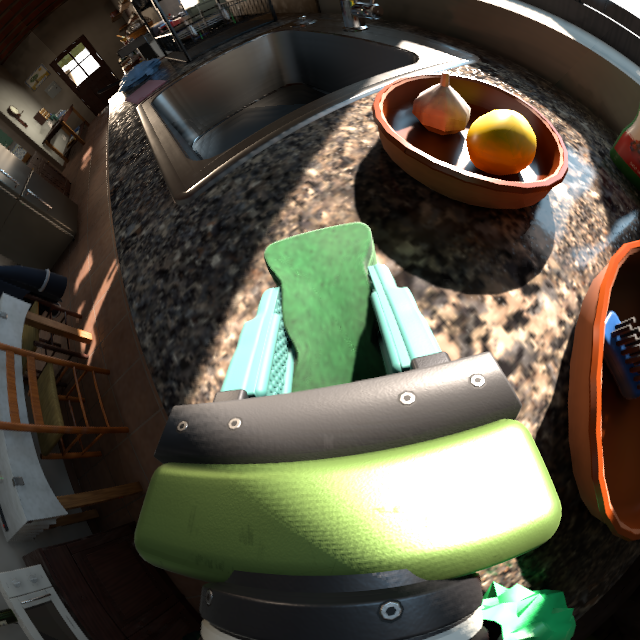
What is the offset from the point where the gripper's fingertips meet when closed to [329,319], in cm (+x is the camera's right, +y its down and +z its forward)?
(0.0, 1.2, -1.7)

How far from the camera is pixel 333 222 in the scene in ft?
0.64

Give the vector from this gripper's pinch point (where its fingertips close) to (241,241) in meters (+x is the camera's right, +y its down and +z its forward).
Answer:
(-0.067, -0.050, 0.054)

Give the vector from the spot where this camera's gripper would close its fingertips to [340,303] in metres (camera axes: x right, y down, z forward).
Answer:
(0.005, 0.004, -0.017)

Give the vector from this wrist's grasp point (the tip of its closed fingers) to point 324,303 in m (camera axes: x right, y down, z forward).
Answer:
(-0.003, 0.004, -0.015)

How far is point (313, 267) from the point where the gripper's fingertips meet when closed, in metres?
0.02

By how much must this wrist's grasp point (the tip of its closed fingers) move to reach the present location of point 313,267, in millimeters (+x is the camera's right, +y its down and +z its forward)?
(-8, -16, -8)

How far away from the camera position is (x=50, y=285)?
3.879 ft

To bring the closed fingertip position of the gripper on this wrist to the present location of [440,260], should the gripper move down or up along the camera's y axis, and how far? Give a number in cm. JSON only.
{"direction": "up", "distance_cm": 2.8}

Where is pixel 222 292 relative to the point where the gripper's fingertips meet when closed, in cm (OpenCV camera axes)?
(-7.8, -0.8, 4.4)

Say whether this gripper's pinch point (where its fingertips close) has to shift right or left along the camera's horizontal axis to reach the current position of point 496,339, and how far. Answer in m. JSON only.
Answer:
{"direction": "right", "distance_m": 0.106}

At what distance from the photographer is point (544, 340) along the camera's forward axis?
14.0 centimetres

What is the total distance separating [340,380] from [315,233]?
0.269 ft

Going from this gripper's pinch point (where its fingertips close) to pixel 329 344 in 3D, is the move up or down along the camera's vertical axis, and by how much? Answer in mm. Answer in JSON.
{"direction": "down", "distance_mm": 24}

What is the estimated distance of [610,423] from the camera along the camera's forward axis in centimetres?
10.5

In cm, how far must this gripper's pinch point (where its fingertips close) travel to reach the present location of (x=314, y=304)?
1.7

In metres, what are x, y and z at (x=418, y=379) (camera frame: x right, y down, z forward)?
(0.024, 0.014, 0.062)

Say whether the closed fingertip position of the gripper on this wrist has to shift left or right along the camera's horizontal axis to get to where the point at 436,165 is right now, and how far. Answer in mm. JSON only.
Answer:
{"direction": "right", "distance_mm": 70}

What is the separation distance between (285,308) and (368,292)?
0.04 metres

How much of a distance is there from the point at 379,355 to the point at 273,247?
84mm
